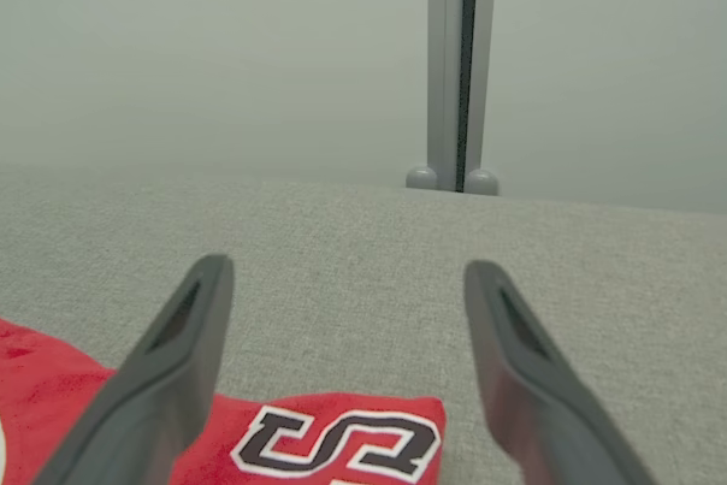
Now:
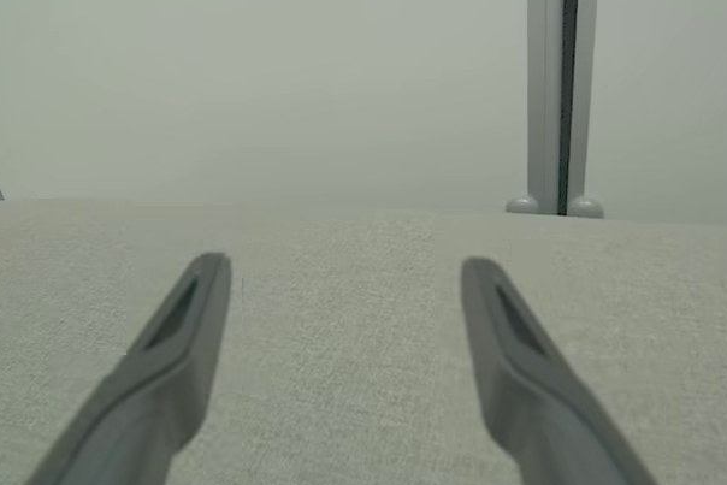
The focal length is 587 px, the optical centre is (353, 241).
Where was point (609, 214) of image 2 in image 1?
[508, 187]
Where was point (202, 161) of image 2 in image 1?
[94, 122]
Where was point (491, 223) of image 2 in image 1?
[376, 198]
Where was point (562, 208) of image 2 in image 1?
[460, 180]
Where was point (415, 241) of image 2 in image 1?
[295, 217]
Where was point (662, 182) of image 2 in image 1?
[554, 158]
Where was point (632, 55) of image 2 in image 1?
[528, 31]
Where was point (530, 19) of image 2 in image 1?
out of view
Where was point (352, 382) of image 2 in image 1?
hidden
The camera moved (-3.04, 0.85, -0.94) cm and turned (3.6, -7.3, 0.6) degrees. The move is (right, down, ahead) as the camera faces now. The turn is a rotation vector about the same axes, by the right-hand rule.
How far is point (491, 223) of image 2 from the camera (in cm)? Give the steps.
Same point in image 1: (376, 198)
Lens distortion: small
Without the rotation = (376, 198) rotated by (-3.6, 7.3, -0.6) degrees = (451, 234)
Parallax in x = 451 - 491 = -40 px
Pixels from centre = 451 - 353 = 98 px
Depth = (focal length · move right - pixels from centre · move ahead) / parallax = (587 · (-3.04) - 98 · (-0.94)) / (-40) = (-1784.48 - (-92.12)) / (-40) = -1692.36 / (-40) = 42.3 cm
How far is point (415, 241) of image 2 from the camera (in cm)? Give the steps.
Same point in image 1: (295, 217)
Lens distortion: small
Without the rotation = (295, 217) rotated by (-3.6, 7.3, -0.6) degrees = (370, 254)
Parallax in x = 370 - 415 = -45 px
Pixels from centre = 370 - 353 = 17 px
Depth = (focal length · move right - pixels from centre · move ahead) / parallax = (587 · (-3.04) - 17 · (-0.94)) / (-45) = (-1784.48 - (-15.98)) / (-45) = -1768.5 / (-45) = 39.3 cm
